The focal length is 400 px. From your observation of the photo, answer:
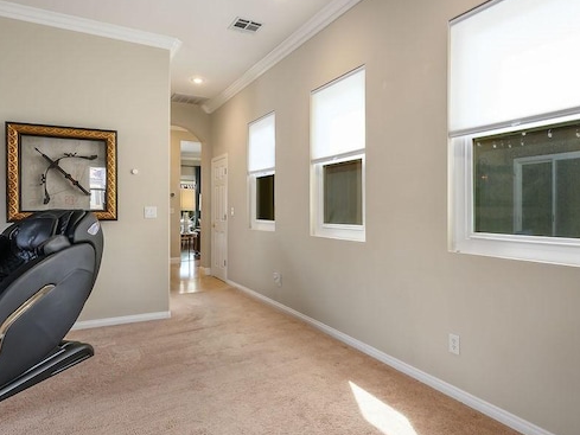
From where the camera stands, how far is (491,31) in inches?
90.0

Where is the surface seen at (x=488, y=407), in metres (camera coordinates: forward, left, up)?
(2.23, -1.11, -1.07)

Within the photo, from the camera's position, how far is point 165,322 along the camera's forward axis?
418cm

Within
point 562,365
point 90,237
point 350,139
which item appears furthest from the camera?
point 350,139

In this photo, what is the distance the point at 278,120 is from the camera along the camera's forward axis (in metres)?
4.60

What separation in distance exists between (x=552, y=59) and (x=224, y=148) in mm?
4848

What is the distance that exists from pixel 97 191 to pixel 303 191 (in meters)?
2.03

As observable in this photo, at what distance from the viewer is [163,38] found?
425 centimetres

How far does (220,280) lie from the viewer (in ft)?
21.3

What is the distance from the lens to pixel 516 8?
7.07 ft

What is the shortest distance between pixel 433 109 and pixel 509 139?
0.52 metres

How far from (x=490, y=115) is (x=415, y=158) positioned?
0.56m

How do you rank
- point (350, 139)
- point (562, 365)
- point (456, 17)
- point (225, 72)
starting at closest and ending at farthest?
point (562, 365) → point (456, 17) → point (350, 139) → point (225, 72)

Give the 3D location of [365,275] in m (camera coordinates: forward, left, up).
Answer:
(3.23, -0.61, -0.47)

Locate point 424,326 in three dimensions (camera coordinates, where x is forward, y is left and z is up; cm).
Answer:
(267, -90, -73)

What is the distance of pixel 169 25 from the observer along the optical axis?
13.1 ft

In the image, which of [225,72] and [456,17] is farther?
[225,72]

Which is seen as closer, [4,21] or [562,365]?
[562,365]

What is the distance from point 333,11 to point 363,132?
115 centimetres

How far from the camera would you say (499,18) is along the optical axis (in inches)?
88.3

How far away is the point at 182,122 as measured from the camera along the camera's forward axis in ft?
22.1

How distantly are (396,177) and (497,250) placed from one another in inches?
34.5

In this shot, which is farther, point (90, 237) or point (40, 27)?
point (40, 27)
